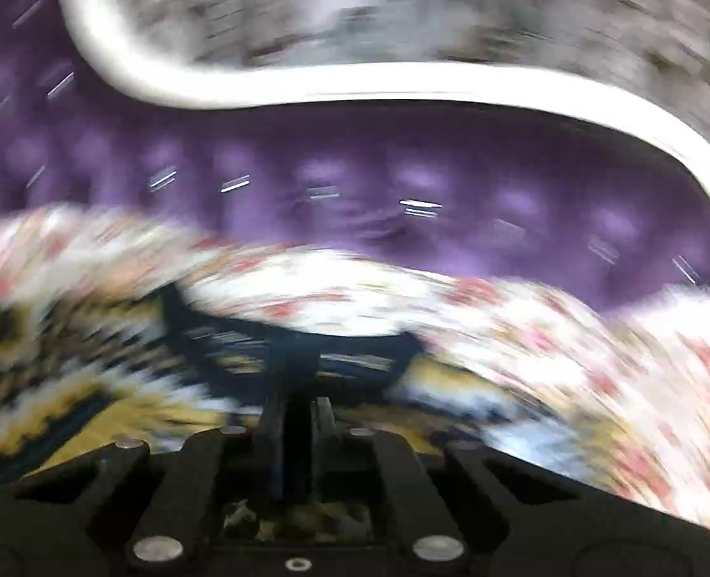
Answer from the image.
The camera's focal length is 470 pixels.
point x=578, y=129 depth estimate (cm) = 37.9
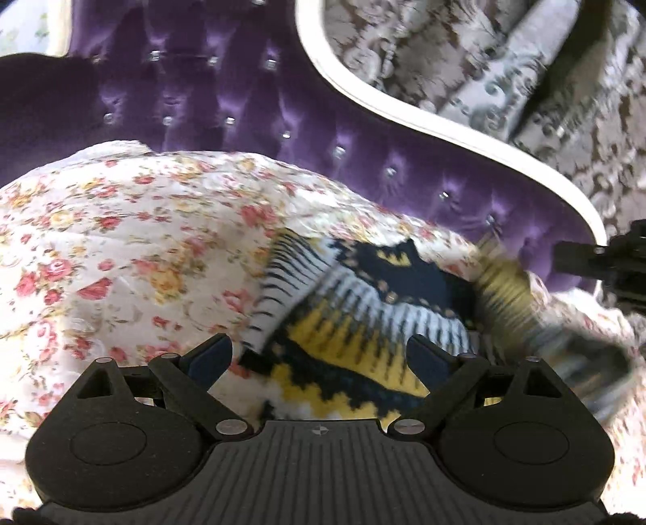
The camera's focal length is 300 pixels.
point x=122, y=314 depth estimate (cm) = 15.9
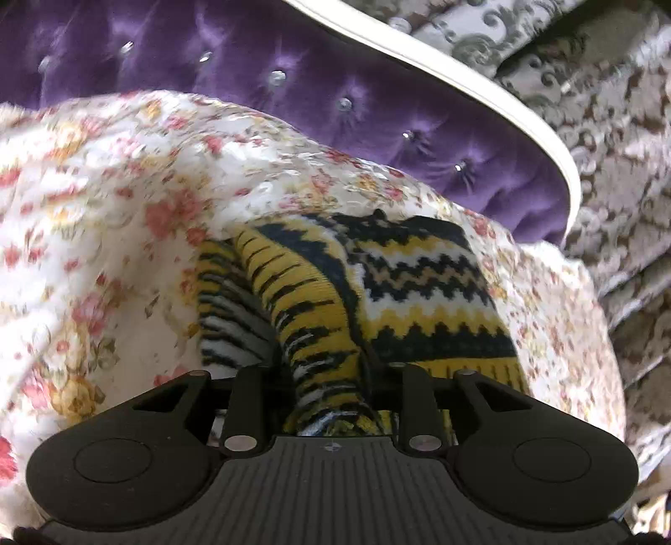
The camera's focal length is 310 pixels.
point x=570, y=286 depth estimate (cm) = 54.3
